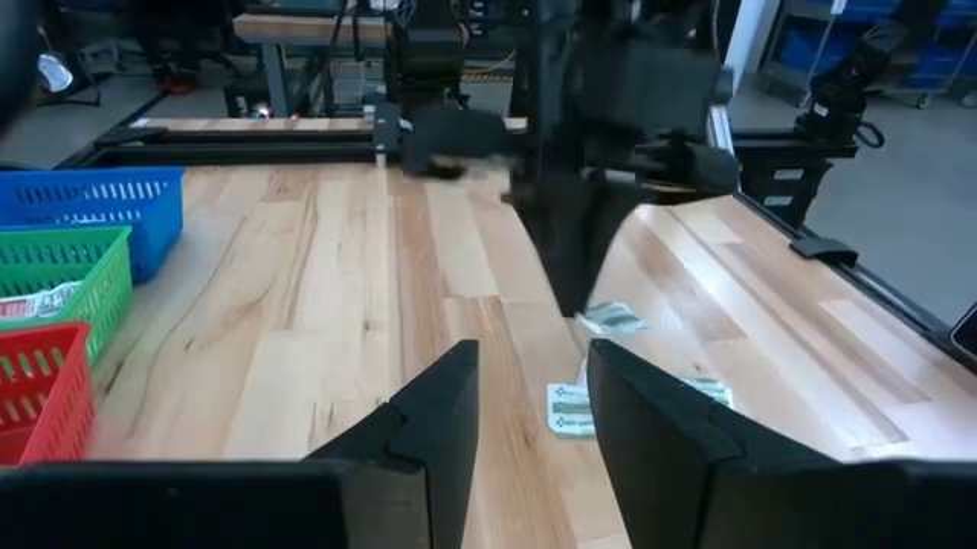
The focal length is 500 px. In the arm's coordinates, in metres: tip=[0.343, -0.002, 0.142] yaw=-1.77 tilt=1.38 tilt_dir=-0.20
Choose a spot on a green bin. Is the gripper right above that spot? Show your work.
Green bin: at (49, 258)
Spot straight below the gripper: below the picture
Gap right in the picture ≈ -0.320 m
Gap up in the picture ≈ 0.214 m
Picture right, in the arm's axes = (cos(yaw), sin(yaw)) = (cos(-1.77), sin(-1.77)) = (-0.198, -0.980)
Picture up, in the arm's axes = (-sin(yaw), cos(yaw)) = (0.980, -0.198)
Move = gap right · picture right + gap up · picture up = -0.320 · (-0.198, -0.980) + 0.214 · (0.980, -0.198) = (0.273, 0.271) m
Goal = tip + move = (0.343, -0.002) + (0.273, 0.271) = (0.616, 0.269) m
Distance to move = √(0.273² + 0.271²) = 0.385 m
Lined up (within 0.02 m)? 0.385 ≥ 0.02, so no
